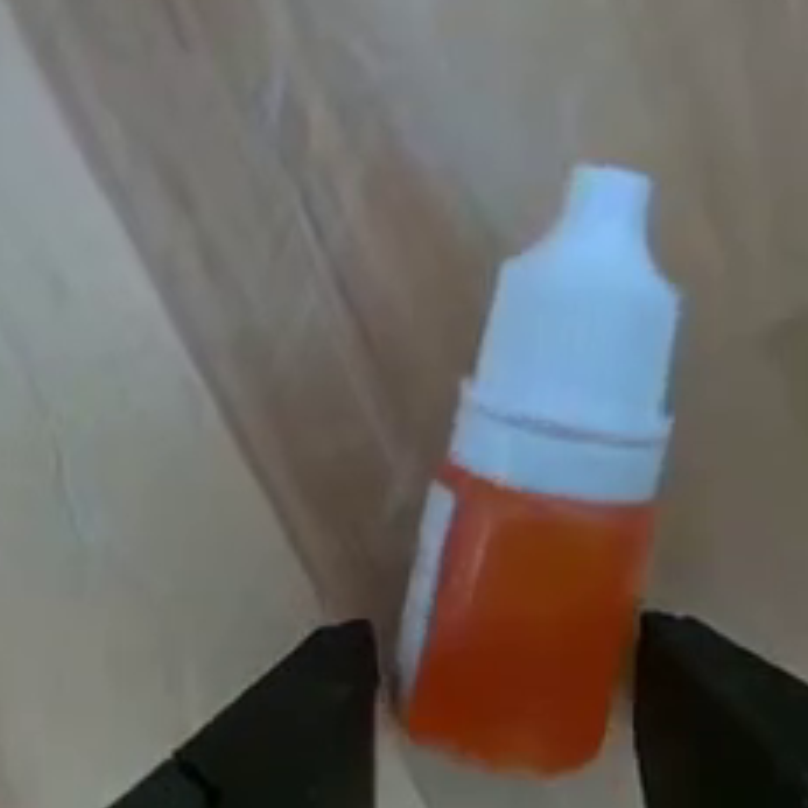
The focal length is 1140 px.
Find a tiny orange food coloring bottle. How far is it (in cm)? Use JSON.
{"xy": [515, 627], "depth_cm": 9.6}
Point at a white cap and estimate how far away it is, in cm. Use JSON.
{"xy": [578, 334], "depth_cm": 9.4}
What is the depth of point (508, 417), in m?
0.095
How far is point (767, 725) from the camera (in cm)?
7.8
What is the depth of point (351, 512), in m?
0.111
